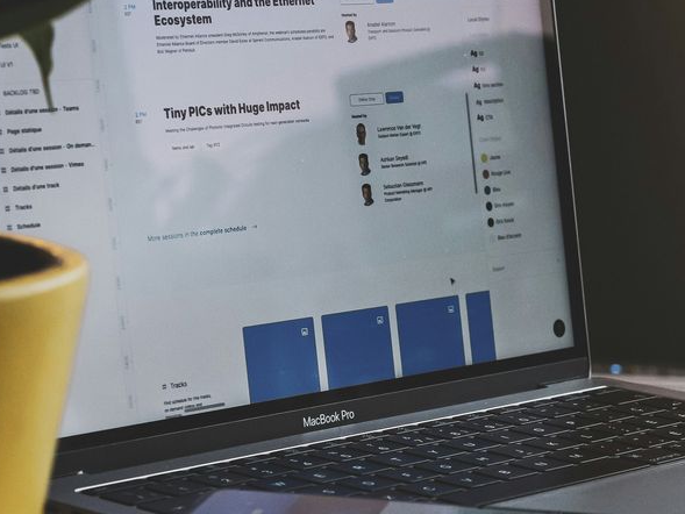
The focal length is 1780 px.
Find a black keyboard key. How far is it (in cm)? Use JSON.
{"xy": [542, 482], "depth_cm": 71.3}
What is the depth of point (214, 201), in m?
0.789
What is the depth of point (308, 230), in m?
0.811
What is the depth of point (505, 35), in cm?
88.0
